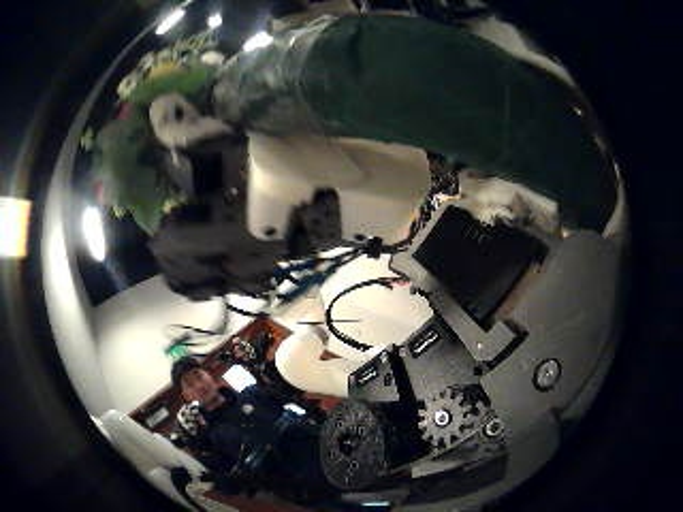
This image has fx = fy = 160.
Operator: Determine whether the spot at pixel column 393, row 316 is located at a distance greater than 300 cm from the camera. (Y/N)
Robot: N.
